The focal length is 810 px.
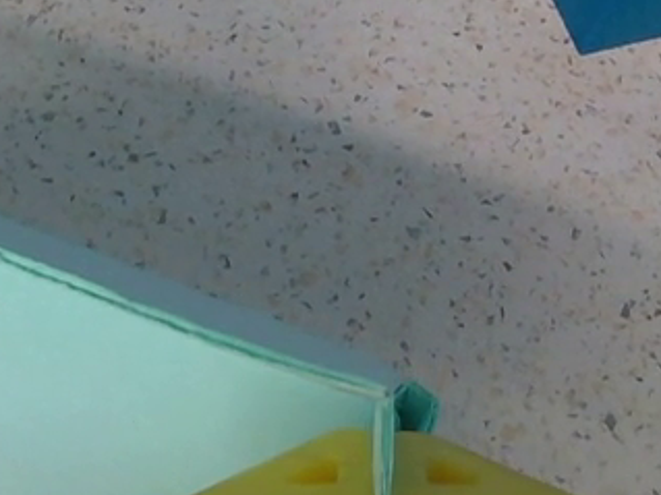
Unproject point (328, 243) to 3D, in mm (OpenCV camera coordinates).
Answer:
(0, -2, 228)

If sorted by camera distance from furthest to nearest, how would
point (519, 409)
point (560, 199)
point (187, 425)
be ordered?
point (560, 199) → point (519, 409) → point (187, 425)

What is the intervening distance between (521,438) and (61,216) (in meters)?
0.137

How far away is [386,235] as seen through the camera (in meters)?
0.229

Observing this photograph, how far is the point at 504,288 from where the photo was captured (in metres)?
0.225

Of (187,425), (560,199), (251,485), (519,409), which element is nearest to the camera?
(251,485)

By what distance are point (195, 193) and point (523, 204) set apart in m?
0.094

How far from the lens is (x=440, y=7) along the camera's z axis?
259mm

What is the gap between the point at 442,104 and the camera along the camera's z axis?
0.245 metres

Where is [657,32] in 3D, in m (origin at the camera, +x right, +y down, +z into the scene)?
(0.106, -0.070, 0.253)

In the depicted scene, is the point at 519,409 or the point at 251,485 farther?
the point at 519,409

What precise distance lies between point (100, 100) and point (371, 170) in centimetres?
8.3

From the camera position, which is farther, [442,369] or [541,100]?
[541,100]

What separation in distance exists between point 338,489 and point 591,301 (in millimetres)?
162

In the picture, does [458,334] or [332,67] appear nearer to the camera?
[458,334]

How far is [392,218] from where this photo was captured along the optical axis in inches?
9.09

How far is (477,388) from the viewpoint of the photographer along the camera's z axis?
21.4 cm

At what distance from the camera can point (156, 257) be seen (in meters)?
0.224

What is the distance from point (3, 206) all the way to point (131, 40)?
64mm

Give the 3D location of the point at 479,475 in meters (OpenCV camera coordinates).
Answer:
(0.015, 0.022, 0.080)

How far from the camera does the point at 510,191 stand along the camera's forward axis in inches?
9.26

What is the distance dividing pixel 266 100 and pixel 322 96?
17 mm

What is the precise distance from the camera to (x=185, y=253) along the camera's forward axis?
0.737ft
